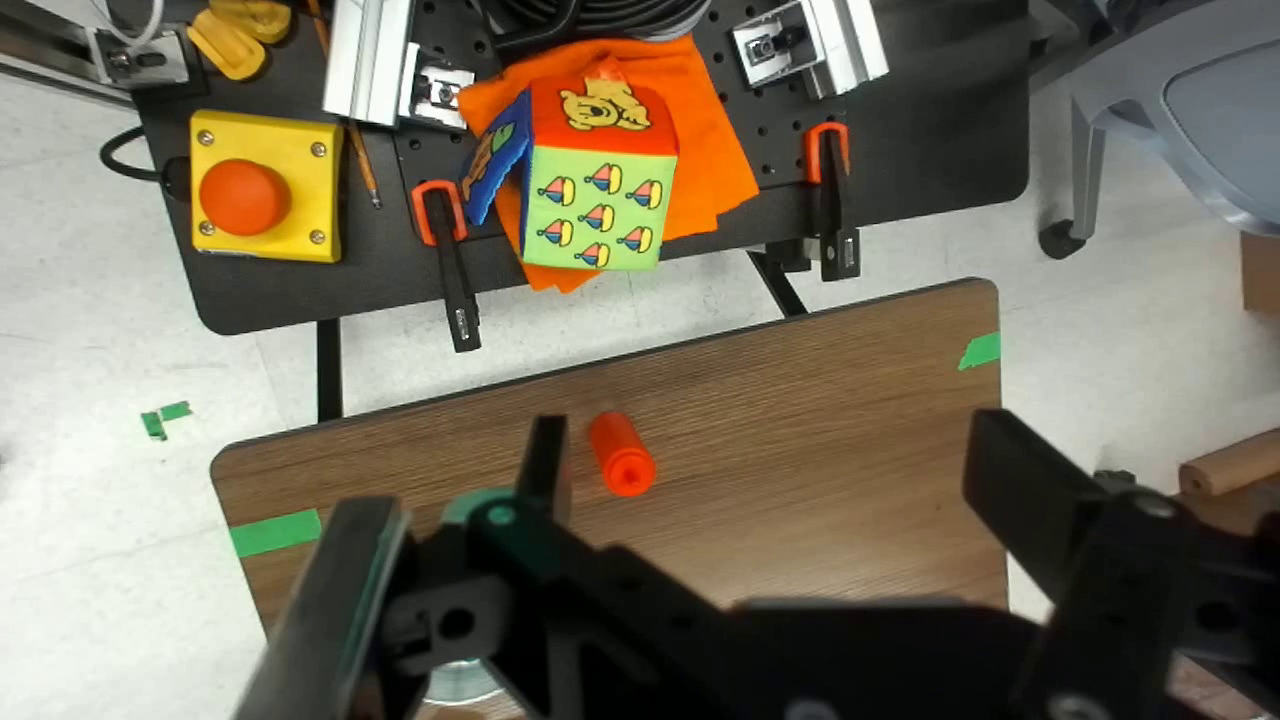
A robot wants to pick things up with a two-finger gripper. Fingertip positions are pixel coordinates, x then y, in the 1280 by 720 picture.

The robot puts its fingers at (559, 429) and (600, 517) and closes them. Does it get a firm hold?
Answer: No

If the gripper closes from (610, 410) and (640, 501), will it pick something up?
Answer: Yes

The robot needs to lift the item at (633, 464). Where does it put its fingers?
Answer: [[586, 480], [653, 435]]

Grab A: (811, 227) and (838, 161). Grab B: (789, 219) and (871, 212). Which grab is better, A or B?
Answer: B

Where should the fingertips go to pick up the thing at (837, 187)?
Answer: [[800, 207], [853, 198]]

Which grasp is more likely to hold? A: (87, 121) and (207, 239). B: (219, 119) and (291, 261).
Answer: B

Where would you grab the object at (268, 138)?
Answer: [[168, 149], [303, 263]]

